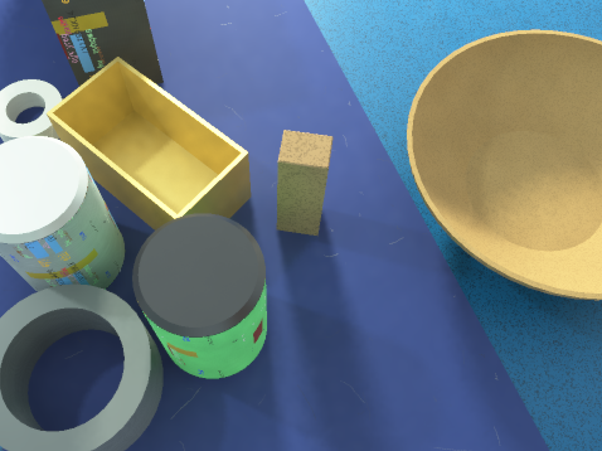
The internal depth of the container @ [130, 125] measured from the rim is 60 mm.
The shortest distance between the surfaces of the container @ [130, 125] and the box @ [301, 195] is 25 mm.
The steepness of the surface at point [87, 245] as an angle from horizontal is 90 degrees.
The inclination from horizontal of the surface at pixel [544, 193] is 0 degrees.
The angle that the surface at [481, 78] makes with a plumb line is 44 degrees.
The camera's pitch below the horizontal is 63 degrees.
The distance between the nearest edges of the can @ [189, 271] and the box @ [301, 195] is 52 mm.
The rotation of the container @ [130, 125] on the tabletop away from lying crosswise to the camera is 40 degrees.
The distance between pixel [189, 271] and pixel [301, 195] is 113 mm.
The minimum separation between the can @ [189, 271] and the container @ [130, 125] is 21 mm.
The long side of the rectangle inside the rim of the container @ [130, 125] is 127 mm.
